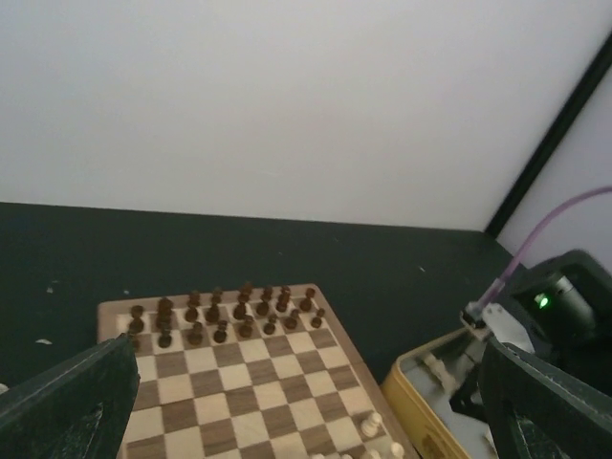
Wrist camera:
<question>how far forward must the claw go to be level with the turned pale rook located at (370, 426)
[A] 0.187 m
[B] 0.368 m
[C] 0.725 m</question>
<answer>[A]</answer>
<question>left or right of the gripper, the turned pale rook located at (370, 426)?
[A] left
[B] right</question>
<answer>[B]</answer>
<question>What's the lateral misalignment of the board located at (288, 392) relative to the jaws?
[A] 0.024 m right
[B] 0.024 m left</question>
<answer>[B]</answer>
